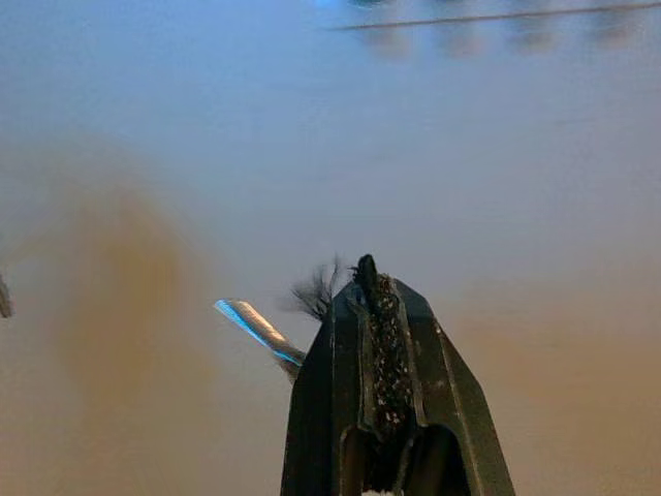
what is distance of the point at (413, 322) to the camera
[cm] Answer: 9.0cm
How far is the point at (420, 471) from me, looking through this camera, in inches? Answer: 2.8in
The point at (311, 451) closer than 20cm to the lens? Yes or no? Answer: yes
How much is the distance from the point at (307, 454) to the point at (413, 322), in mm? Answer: 35mm
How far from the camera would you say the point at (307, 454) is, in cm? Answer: 7.0cm
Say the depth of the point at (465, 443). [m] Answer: 0.067m
